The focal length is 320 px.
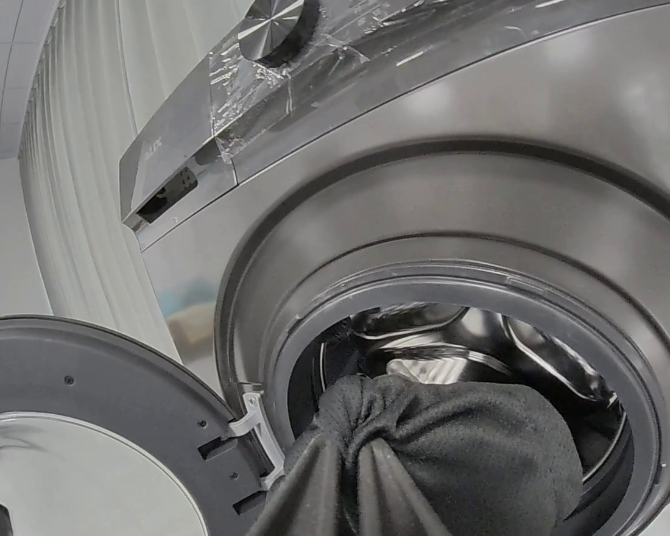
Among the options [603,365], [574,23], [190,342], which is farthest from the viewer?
[190,342]

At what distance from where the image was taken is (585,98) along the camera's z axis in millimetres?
109

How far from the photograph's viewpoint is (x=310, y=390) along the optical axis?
12.50 inches

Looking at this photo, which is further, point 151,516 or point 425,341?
point 425,341

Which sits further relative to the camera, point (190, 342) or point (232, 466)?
point (190, 342)

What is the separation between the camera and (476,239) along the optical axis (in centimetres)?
16.4

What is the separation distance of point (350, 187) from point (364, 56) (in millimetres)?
78

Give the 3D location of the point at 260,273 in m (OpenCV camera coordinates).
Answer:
(-0.061, 0.004, 0.255)

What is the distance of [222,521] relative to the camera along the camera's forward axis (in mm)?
266

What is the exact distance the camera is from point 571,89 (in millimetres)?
111

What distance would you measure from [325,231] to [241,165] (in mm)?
81

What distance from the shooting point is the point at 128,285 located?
1332mm

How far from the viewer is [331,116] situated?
0.578 ft

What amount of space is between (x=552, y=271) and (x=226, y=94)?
24.4cm

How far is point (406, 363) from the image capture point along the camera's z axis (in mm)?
559

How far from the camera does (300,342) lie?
0.246 m

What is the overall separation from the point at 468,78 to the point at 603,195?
8.7 centimetres

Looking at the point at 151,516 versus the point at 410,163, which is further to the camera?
the point at 151,516

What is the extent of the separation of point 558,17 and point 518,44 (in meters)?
0.024

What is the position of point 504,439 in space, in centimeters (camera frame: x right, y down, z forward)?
(5.3, 5.3, 8.3)

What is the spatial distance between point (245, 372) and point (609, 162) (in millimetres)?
335

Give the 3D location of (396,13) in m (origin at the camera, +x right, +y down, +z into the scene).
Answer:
(0.031, -0.131, 0.133)

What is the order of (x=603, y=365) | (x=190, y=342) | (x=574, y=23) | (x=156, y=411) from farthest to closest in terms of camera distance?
(x=190, y=342) > (x=156, y=411) > (x=603, y=365) > (x=574, y=23)
